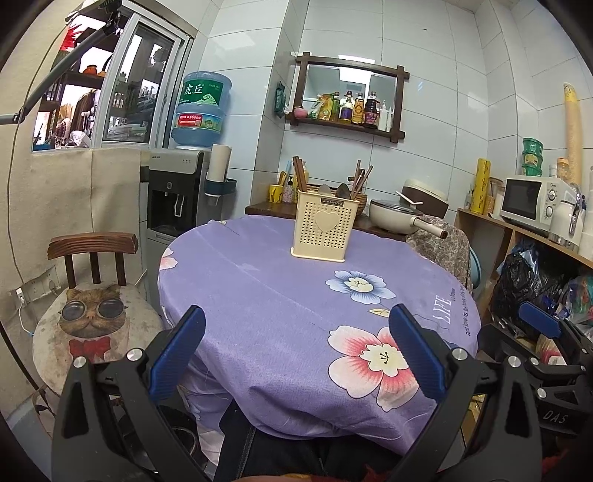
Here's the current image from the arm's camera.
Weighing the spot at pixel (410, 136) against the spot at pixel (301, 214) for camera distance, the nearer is the spot at pixel (301, 214).
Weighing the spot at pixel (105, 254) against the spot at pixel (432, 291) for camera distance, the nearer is the spot at pixel (432, 291).
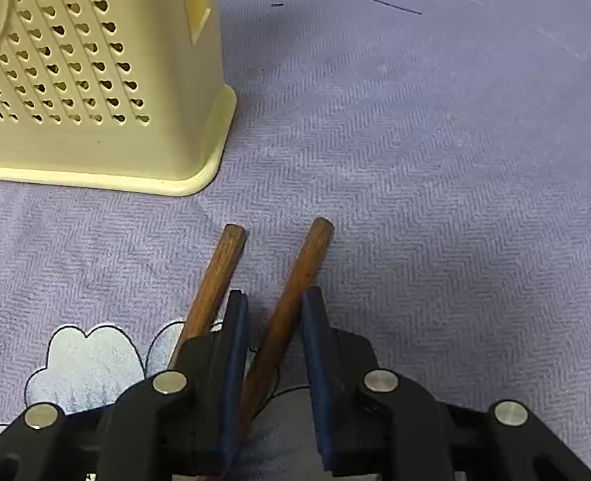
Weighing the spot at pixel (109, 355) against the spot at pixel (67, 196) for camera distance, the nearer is the spot at pixel (109, 355).
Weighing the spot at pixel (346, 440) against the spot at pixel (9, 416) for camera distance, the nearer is the spot at pixel (346, 440).
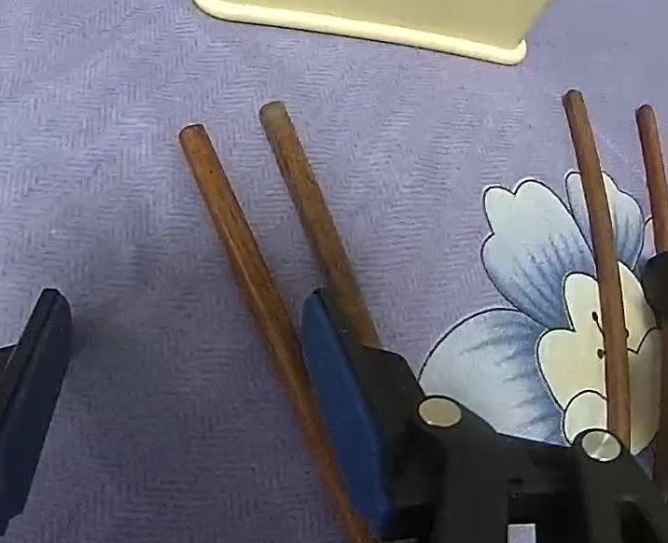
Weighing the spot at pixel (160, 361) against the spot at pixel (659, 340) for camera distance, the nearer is the spot at pixel (160, 361).
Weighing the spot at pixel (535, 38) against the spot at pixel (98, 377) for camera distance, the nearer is the spot at pixel (98, 377).
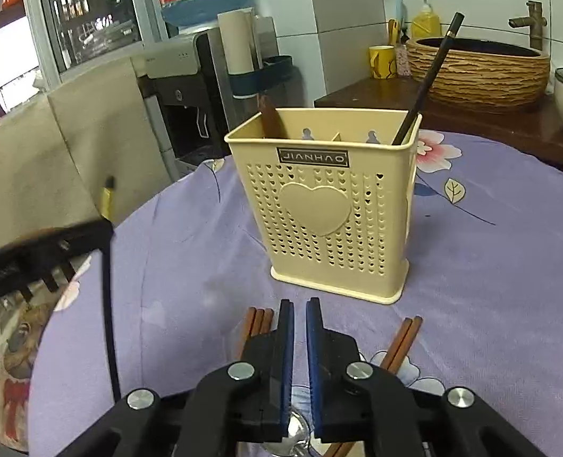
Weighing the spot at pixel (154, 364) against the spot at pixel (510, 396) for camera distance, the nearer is the spot at pixel (510, 396).
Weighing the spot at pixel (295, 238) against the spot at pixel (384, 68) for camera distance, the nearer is the spot at pixel (295, 238).
